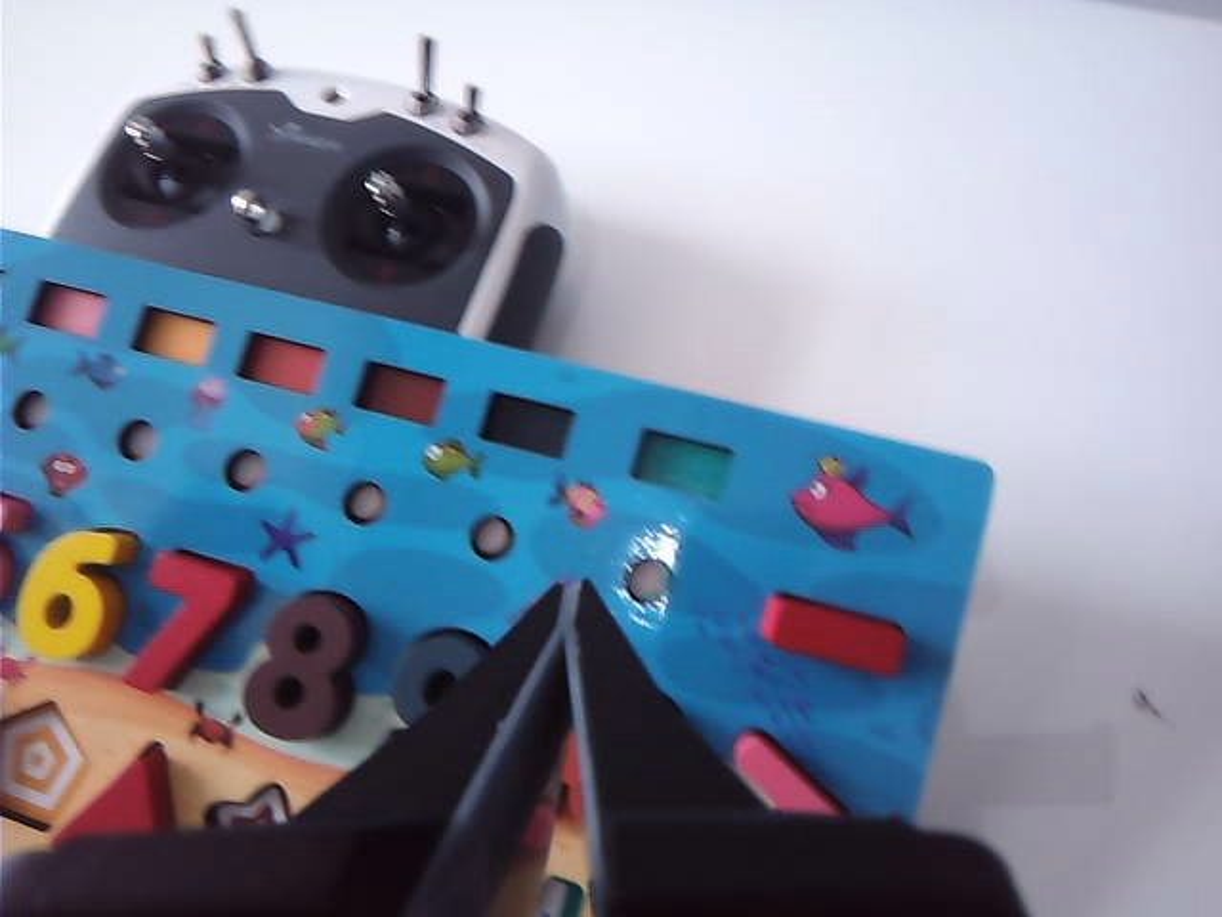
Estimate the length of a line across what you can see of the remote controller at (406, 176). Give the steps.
True span: about 16.2 cm
Edge pixels: (126, 110), (562, 214)
Apparent span = sqrt((562 - 126)^2 + (214 - 110)^2) = 448 px
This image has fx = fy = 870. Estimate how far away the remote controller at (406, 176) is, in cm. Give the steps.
Distance from the camera = focal length * true span / apparent span = 870 * 16.2 / 448 = 31.5 cm
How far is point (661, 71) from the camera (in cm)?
37.6
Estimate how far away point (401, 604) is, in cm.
24.2
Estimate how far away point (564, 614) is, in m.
0.107
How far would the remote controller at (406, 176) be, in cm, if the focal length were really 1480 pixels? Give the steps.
Distance from the camera = focal length * true span / apparent span = 1480 * 16.2 / 448 = 53.5 cm
